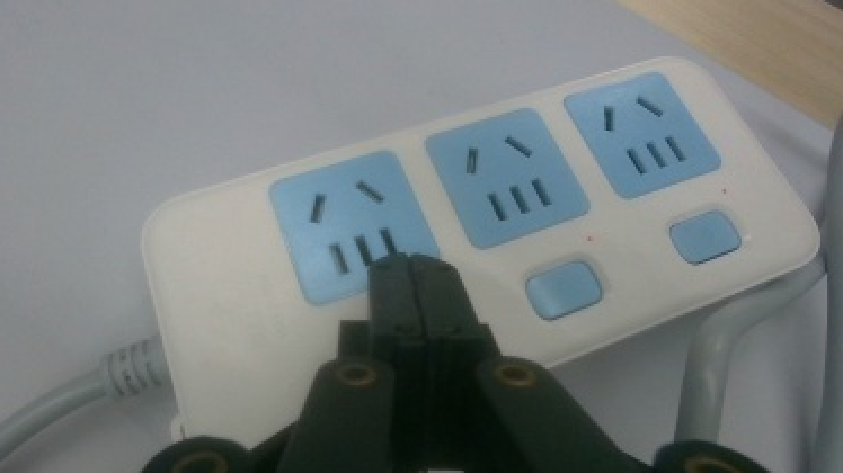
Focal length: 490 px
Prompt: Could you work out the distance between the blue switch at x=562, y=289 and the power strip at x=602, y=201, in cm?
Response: Approx. 2.8 centimeters

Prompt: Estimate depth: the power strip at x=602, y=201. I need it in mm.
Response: Approx. 126 millimeters

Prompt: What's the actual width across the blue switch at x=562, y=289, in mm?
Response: Approx. 11 millimeters

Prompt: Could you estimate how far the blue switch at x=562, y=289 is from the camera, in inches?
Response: Approx. 4.6 inches

